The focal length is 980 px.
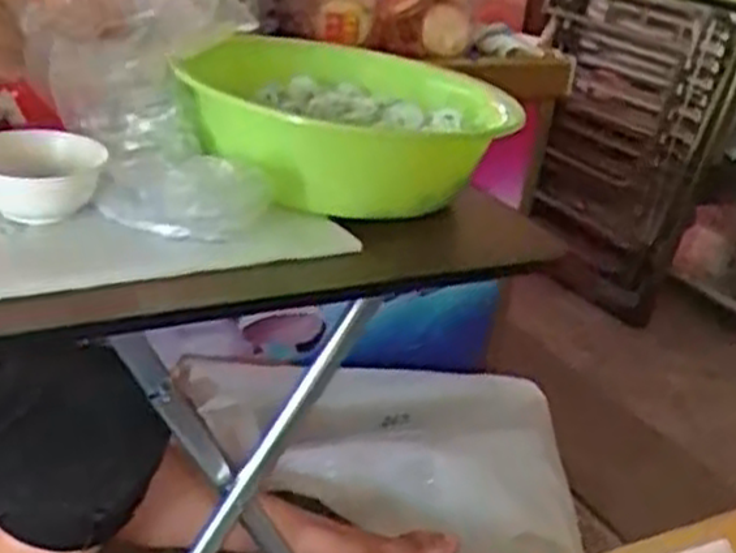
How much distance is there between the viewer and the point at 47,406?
2.826 feet

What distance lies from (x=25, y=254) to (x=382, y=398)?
931mm

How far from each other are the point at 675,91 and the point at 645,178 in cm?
20.8

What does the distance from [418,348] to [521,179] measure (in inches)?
14.29

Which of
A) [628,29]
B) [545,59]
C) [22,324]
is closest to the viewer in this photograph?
[22,324]

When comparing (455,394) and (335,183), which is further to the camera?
(455,394)

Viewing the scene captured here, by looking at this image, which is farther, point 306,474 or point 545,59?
point 545,59

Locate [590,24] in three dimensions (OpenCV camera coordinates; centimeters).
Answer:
(59.0, -66.7, 258.5)

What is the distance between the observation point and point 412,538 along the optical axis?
1.36m

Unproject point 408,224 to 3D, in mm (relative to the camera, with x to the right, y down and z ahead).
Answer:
(38, -49, 928)

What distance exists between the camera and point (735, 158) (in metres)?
2.69

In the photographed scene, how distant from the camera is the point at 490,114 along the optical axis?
0.93 m

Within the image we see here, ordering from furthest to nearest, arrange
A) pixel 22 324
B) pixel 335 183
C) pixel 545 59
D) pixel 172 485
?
pixel 545 59
pixel 172 485
pixel 335 183
pixel 22 324

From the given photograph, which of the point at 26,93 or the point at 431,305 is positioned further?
the point at 431,305

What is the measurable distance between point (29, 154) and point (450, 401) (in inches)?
37.83

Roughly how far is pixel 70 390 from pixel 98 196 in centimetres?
17.4

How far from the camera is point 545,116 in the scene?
5.266ft

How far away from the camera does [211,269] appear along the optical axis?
81.7cm

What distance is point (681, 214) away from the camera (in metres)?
2.26

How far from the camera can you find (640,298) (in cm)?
213.0

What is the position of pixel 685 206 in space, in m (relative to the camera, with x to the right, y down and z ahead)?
(0.737, -0.162, 2.266)

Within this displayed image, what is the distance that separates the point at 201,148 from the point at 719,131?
173.0 centimetres

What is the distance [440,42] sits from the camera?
1.53 m
